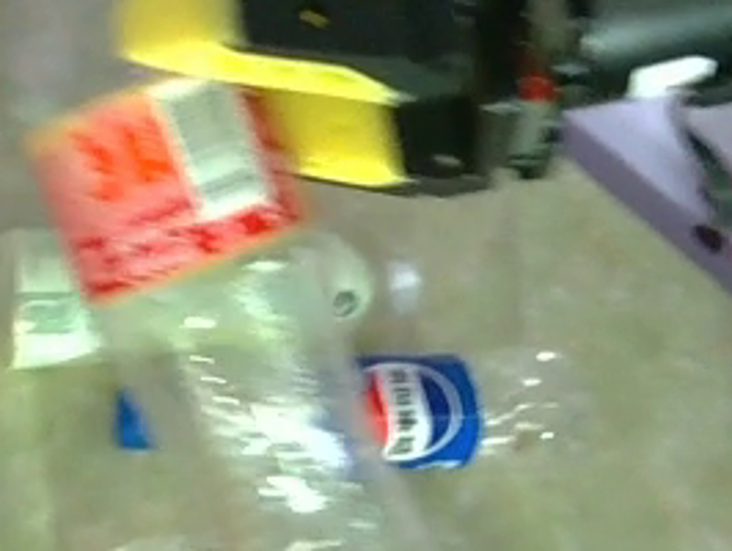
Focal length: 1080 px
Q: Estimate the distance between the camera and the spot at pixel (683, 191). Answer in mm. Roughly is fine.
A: 776
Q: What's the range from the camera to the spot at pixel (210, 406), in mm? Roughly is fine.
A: 255
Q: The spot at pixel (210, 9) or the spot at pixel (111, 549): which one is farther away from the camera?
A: spot at pixel (111, 549)
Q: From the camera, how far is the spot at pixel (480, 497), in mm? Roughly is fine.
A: 573
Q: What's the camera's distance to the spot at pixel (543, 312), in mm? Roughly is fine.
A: 661
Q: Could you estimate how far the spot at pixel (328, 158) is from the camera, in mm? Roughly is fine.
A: 291
